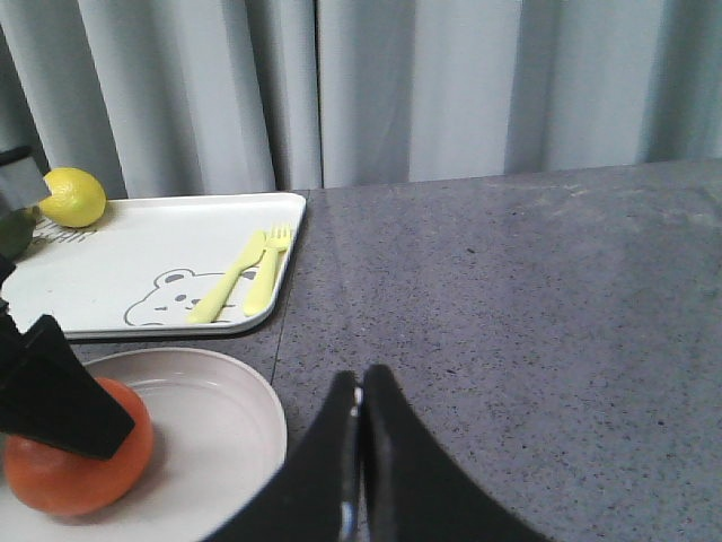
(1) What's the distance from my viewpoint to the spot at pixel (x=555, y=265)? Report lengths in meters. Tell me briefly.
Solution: The spot at pixel (x=555, y=265) appears at a camera distance of 0.495 m.
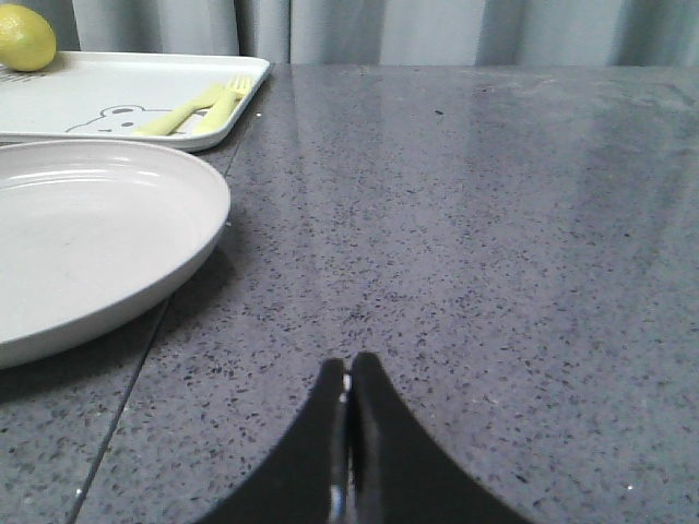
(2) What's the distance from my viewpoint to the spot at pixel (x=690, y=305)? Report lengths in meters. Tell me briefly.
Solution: The spot at pixel (x=690, y=305) appears at a camera distance of 0.248 m.
